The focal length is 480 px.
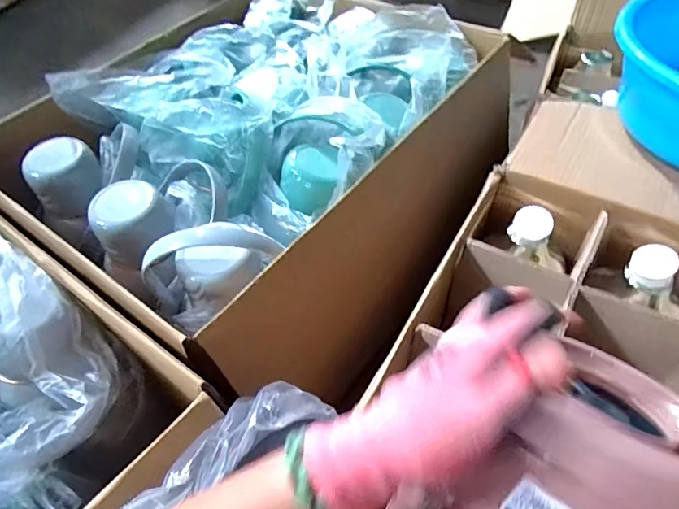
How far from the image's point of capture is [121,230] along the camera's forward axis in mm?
619

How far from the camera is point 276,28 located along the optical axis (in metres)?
0.852

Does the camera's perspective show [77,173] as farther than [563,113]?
No

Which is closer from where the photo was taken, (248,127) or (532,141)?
(248,127)

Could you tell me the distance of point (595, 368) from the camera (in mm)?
321

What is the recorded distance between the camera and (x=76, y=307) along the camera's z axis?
530 millimetres

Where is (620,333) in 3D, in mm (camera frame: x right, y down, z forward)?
(383, 110, 661)

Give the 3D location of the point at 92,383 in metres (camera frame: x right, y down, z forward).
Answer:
(-0.266, 0.139, 0.490)

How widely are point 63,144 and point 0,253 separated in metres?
0.246

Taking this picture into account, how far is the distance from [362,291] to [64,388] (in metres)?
0.404

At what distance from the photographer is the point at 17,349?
18.63 inches

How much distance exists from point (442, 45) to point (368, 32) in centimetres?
11.8

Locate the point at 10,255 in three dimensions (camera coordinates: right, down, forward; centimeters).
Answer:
(-35.2, 0.2, 49.3)

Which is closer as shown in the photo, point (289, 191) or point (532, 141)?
point (289, 191)

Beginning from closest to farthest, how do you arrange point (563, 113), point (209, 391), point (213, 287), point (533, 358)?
point (533, 358) < point (209, 391) < point (213, 287) < point (563, 113)

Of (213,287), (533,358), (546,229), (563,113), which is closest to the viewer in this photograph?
(533,358)

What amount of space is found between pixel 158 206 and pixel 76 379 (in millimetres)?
252

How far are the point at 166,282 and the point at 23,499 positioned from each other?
29.4 centimetres

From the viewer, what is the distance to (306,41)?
0.803 meters

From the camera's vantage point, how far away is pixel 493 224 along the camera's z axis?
729 millimetres

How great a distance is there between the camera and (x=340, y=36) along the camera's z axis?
0.825 metres

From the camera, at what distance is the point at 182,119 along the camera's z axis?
0.644 meters

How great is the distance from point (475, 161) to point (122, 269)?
58.6 cm
